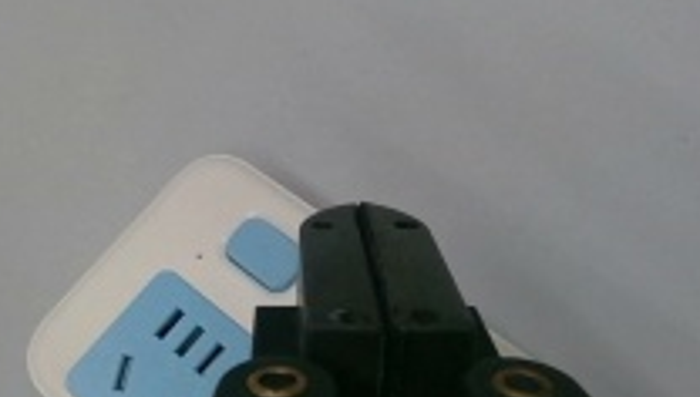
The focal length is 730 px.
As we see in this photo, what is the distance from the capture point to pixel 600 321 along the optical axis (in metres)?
0.179

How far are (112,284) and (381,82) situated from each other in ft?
0.319

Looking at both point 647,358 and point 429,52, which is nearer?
point 647,358

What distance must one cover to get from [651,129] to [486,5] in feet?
0.196

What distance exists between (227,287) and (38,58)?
124mm

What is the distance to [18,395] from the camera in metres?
0.184

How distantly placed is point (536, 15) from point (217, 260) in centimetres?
12.1

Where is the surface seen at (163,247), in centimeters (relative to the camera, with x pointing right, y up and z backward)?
(-4.3, -1.1, -16.7)

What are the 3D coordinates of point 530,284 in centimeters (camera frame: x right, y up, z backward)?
(4.4, -2.1, -18.5)

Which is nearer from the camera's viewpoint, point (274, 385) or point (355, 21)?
point (274, 385)

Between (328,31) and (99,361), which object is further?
(328,31)

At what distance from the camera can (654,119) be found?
201 millimetres

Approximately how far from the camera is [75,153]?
0.707ft

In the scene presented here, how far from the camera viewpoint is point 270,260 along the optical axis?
0.531 ft

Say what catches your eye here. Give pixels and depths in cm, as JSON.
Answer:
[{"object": "strip", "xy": [149, 324], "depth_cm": 15.8}, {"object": "blue button", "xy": [264, 254], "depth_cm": 16.3}]

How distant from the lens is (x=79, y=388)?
153 millimetres

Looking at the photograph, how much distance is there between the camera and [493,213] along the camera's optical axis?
0.636ft

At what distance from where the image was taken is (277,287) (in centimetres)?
15.9
